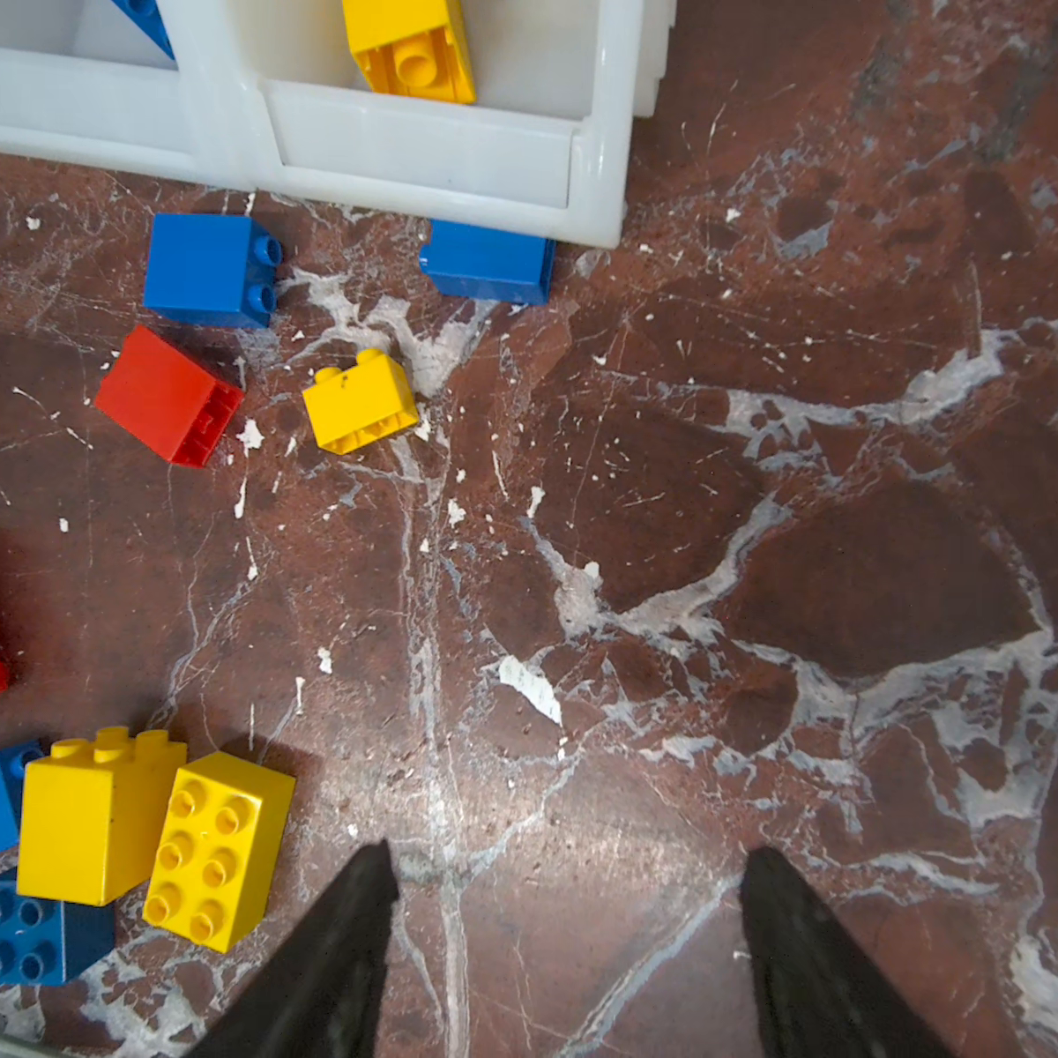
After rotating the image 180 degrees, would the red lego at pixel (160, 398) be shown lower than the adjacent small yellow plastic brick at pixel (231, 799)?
yes
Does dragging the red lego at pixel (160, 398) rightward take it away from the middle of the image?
no
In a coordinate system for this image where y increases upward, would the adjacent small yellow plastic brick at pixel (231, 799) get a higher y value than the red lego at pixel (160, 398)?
no
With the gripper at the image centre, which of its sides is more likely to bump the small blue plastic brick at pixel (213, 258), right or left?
left
